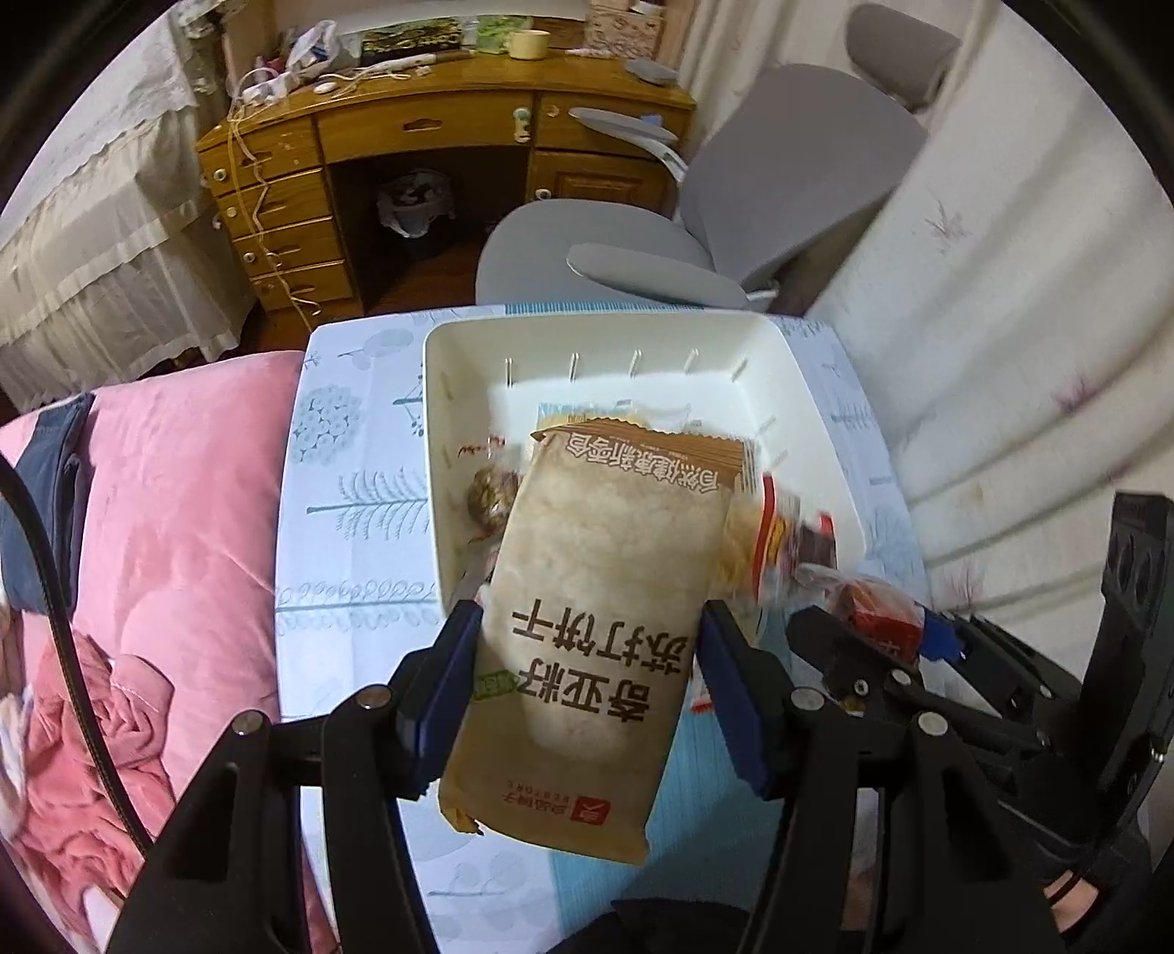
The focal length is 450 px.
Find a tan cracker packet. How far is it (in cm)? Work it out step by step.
Location: (598, 631)
Endpoints: (484, 602), (693, 663)
Span in pixels = √((693 − 484)² + (663 − 602)²) = 218 px
True span ≈ 5.6 cm
Depth = focal length × true span / span in pixels = 450 × 5.6 / 218 = 11.6 cm
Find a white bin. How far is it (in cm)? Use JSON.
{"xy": [792, 422], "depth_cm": 38.3}
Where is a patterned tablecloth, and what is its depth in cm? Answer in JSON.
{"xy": [344, 470], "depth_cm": 36.1}
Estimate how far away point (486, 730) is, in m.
0.10
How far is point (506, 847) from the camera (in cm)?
27.0
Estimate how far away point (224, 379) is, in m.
0.51
